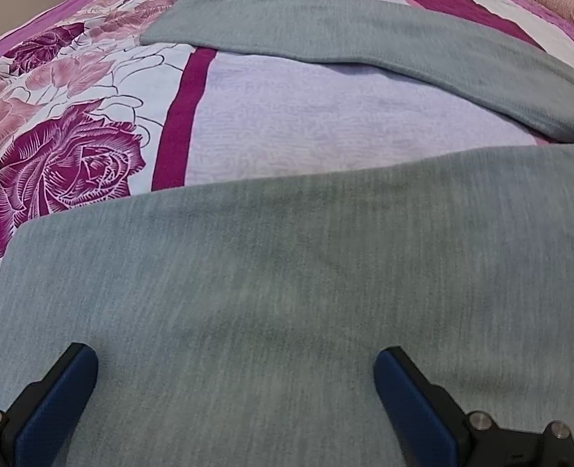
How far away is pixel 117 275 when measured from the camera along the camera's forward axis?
11.5 centimetres

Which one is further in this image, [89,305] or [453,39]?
[453,39]

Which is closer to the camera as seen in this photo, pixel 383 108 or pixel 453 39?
pixel 383 108

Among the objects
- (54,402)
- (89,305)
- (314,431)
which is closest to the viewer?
(54,402)

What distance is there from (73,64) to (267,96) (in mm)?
183

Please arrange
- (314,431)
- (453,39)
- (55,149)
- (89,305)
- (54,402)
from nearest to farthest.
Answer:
(54,402), (314,431), (89,305), (55,149), (453,39)

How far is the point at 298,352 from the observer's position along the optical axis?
10.1 cm

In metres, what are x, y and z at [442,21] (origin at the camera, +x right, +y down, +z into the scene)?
(0.153, -0.196, 0.240)

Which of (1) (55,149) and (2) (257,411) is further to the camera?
(1) (55,149)

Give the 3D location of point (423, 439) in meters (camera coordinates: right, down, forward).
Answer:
(0.038, 0.052, 0.070)

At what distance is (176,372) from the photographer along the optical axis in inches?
3.77

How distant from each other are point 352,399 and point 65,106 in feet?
0.76

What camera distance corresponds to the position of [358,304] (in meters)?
0.11

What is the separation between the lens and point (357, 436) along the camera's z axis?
85mm

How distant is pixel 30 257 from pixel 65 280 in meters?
0.03

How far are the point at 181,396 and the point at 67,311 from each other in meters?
0.06

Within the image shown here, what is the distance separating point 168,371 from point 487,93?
0.785ft

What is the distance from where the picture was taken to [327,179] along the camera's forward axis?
0.14m

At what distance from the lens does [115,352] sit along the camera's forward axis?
9.8 centimetres

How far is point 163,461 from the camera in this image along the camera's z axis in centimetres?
7.8

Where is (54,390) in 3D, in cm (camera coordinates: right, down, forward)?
(-6.2, 4.3, 6.6)

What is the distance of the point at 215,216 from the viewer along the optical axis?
0.420ft

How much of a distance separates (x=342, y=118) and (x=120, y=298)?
131 mm
